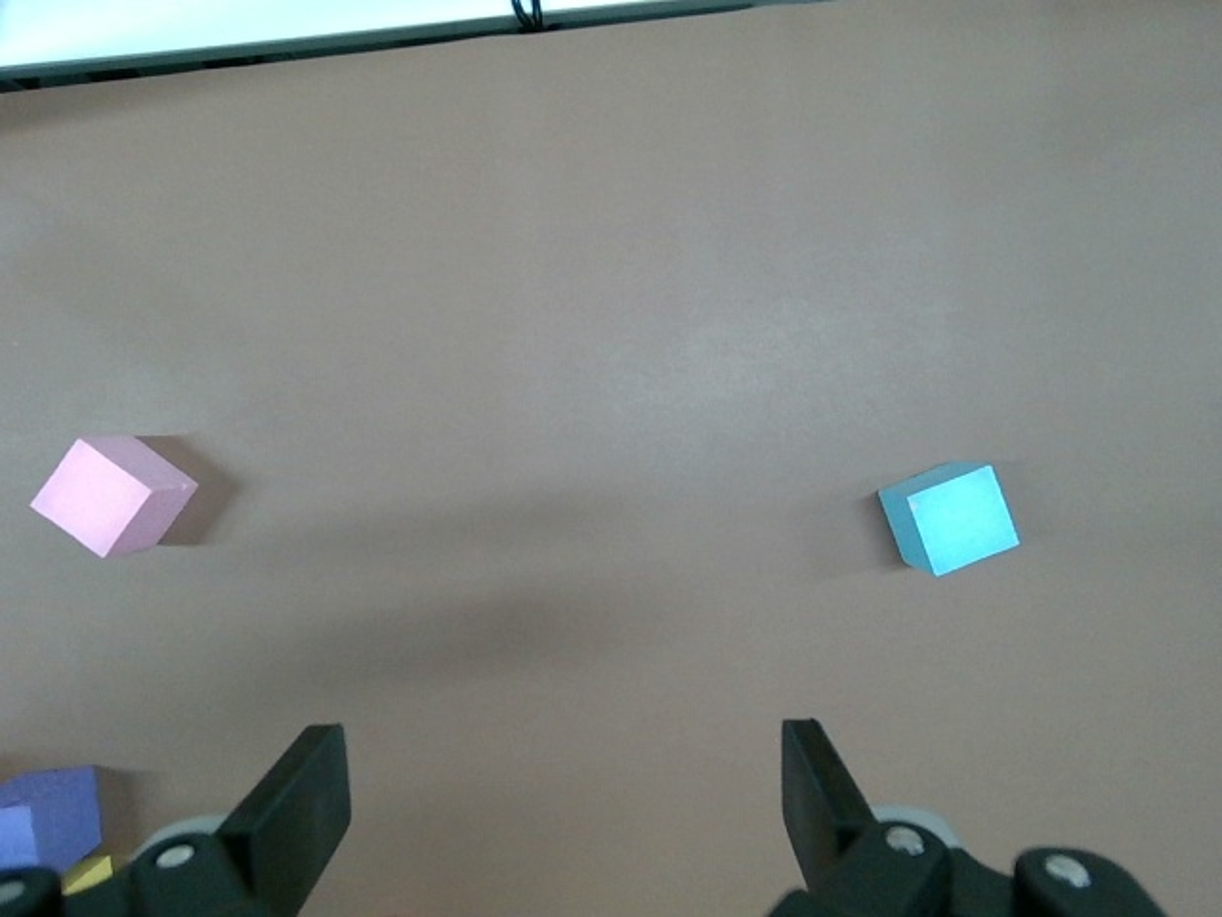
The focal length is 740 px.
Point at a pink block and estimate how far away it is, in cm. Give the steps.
Location: (111, 495)
Opposite edges: (82, 541), (148, 448)
Apparent size = sqrt((148 - 82)**2 + (541 - 448)**2) = 114 px
Real size ~ 7.9 cm
Distance from the camera = focal length * real size / apparent size = 740 * 7.9 / 114 = 51.3 cm
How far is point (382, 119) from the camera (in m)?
0.550
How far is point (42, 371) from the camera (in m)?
0.561
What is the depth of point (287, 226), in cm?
55.3
